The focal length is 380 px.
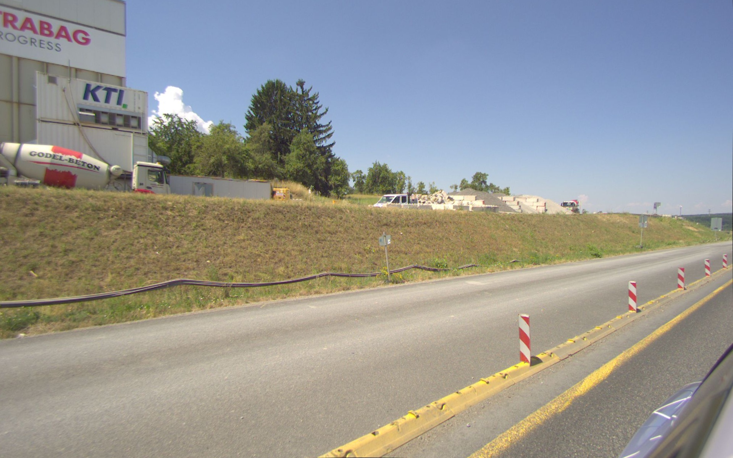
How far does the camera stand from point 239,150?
47.9 metres

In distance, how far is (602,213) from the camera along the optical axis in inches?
1674

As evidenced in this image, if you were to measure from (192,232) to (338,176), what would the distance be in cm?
6102

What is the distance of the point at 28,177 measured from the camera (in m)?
21.0

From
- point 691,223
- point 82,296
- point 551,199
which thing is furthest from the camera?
point 691,223

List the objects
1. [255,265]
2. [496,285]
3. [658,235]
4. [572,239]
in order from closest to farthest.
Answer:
1. [496,285]
2. [255,265]
3. [572,239]
4. [658,235]

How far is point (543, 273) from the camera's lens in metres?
12.6

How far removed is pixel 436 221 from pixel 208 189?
18.8 m

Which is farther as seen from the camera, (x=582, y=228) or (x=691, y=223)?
(x=691, y=223)

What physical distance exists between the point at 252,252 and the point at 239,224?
1.46 meters

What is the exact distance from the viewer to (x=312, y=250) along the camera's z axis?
1325 centimetres

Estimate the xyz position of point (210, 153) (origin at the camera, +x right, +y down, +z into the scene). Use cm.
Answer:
(-1868, -854, 4697)

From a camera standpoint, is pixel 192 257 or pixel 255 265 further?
pixel 255 265

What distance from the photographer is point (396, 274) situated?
13.2 m

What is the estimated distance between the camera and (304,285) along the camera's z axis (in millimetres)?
10429

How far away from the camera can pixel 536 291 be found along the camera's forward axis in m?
8.92

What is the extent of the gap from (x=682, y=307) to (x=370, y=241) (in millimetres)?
10220

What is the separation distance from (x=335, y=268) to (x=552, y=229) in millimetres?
21659

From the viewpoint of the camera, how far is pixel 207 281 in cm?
996

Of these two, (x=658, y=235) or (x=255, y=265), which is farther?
(x=658, y=235)

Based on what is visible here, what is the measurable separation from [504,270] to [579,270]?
2.65 metres

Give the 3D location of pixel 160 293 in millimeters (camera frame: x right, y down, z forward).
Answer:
(-4749, 1563, 8932)

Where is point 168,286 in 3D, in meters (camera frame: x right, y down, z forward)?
(-3.87, 1.20, 7.59)
